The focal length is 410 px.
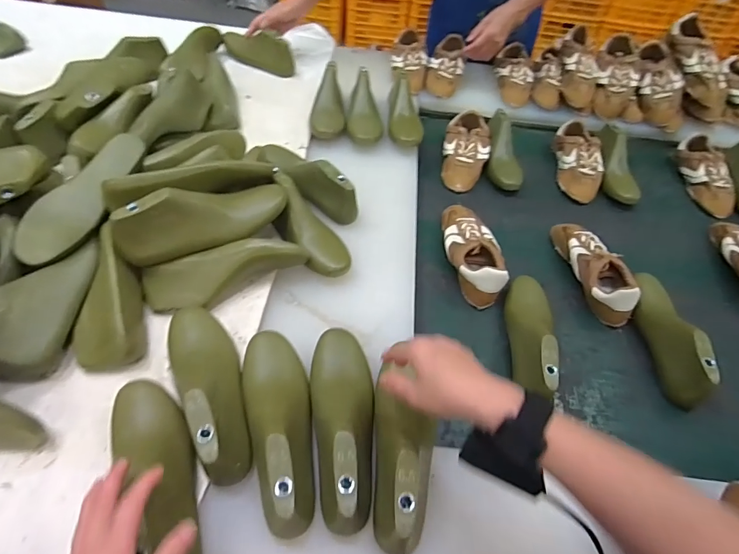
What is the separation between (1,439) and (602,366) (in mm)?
808

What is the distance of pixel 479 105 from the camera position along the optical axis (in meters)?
1.020

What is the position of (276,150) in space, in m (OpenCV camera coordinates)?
(-0.180, -0.245, 0.792)

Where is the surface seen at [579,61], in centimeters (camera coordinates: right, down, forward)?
(52.4, -53.7, 102.2)

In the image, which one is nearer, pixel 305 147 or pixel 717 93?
pixel 305 147

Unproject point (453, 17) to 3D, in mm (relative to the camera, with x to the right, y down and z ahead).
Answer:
(221, -685, 1081)

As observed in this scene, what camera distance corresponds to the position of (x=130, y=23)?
3.870ft

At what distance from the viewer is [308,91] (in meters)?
1.024

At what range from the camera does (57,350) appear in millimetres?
534

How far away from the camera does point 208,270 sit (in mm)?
592

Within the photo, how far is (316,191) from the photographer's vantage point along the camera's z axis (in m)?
0.698

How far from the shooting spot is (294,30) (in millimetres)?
1237

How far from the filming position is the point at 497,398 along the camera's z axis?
1.067ft

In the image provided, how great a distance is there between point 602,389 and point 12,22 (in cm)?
158.4

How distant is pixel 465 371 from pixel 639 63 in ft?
3.600

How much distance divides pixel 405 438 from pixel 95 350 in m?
0.407

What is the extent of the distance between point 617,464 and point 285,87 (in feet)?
3.421

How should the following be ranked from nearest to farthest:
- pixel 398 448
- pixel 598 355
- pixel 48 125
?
pixel 398 448 < pixel 598 355 < pixel 48 125

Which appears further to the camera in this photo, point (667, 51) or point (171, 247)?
point (667, 51)

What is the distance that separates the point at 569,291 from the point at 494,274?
0.172 m

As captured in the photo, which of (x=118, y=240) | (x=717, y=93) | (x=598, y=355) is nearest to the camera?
(x=118, y=240)

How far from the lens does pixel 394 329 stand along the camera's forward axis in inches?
23.97

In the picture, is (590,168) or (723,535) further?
(590,168)
